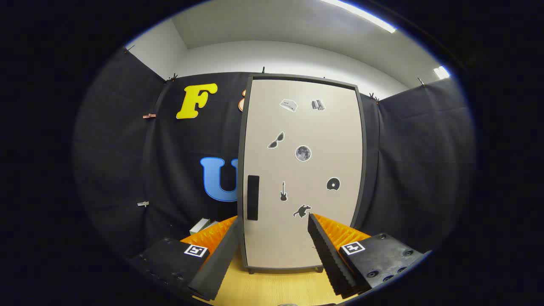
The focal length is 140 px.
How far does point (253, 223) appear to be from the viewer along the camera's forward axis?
1.295 feet

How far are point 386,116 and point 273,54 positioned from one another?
1.134 m

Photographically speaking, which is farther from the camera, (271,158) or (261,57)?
(261,57)

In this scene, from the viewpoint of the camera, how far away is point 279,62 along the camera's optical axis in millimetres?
875

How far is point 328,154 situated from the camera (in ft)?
1.246

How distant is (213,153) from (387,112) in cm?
139.0

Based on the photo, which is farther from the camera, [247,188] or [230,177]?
[230,177]

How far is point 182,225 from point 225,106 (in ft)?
3.300

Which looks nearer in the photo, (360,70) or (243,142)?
(243,142)

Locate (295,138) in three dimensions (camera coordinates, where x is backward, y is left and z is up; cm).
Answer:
(-38.2, -5.6, 6.5)

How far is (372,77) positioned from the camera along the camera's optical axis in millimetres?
1016

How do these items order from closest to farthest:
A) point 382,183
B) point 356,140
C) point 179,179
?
point 356,140 < point 179,179 < point 382,183

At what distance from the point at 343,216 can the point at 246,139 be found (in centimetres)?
41.6

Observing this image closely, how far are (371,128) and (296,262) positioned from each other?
1.213 metres

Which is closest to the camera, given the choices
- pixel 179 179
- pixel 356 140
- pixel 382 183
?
pixel 356 140

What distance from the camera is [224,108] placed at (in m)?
0.776

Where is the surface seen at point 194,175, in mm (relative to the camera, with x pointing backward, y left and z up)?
(-754, 502, -119)

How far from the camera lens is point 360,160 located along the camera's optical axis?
1.238 feet

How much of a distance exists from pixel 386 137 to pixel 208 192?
1398 mm

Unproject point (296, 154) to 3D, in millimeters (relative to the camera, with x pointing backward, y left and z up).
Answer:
(-382, -59, 13)

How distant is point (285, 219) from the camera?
38.9 cm

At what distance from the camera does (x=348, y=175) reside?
0.379 m

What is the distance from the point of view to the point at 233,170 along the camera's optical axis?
0.790 meters
